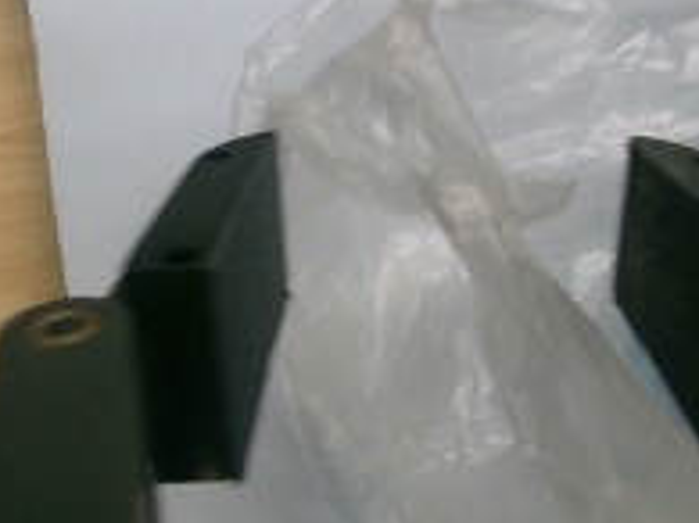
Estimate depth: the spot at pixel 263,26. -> 11.2 in
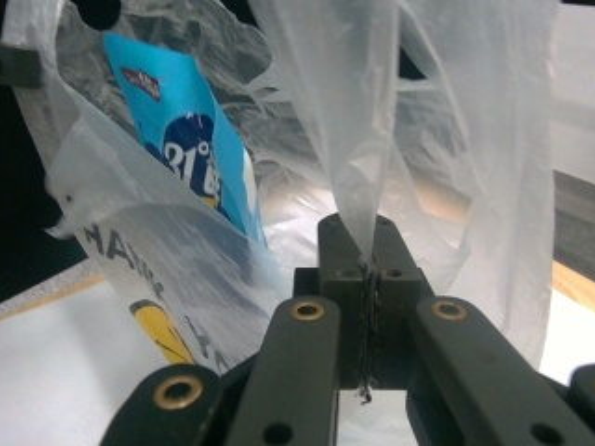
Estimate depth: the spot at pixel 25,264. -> 44.9 in
